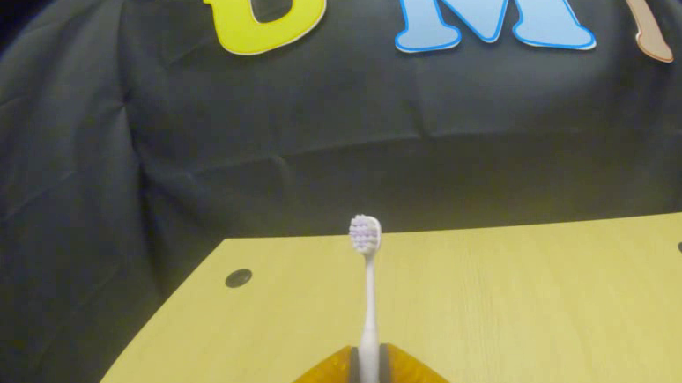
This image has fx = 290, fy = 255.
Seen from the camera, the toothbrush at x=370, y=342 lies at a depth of 0.132 m.
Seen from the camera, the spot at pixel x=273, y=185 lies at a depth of 0.635 m.
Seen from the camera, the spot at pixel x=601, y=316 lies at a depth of 0.212 m.
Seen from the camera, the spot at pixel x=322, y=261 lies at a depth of 0.508 m.
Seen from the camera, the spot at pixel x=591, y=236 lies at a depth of 0.364 m.
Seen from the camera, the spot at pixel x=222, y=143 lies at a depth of 0.638 m.
